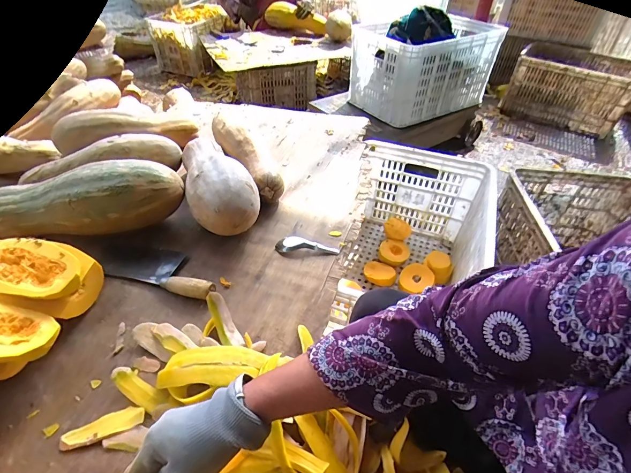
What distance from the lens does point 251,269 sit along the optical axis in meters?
0.624

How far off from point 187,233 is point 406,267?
0.567 metres

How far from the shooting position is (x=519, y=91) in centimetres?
146.4

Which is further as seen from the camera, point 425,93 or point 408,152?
point 425,93

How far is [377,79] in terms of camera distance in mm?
1272

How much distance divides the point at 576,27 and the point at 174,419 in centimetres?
197.0

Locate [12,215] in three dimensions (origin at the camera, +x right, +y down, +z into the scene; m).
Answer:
(-0.552, -0.037, 0.621)

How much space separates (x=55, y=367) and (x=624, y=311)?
0.648m

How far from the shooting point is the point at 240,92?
1.883 metres

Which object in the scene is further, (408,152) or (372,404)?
(408,152)

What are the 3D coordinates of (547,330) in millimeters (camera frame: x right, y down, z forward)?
(143, 58, 210)

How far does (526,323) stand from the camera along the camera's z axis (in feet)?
0.721

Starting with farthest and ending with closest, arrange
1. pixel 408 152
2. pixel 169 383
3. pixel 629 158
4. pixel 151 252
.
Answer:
1. pixel 629 158
2. pixel 408 152
3. pixel 151 252
4. pixel 169 383

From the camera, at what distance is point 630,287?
17.4 centimetres

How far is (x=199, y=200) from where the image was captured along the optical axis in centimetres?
61.2

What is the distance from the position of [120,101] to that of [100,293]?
3.721ft

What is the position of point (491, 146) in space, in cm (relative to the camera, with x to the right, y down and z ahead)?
(74.4, -38.1, 144.1)

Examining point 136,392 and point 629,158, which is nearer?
point 136,392

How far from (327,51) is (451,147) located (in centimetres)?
73.0

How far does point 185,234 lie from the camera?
27.29 inches

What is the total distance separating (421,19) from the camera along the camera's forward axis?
1073 millimetres

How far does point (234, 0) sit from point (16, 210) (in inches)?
86.88

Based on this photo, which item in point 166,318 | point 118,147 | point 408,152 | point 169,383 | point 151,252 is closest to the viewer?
point 169,383
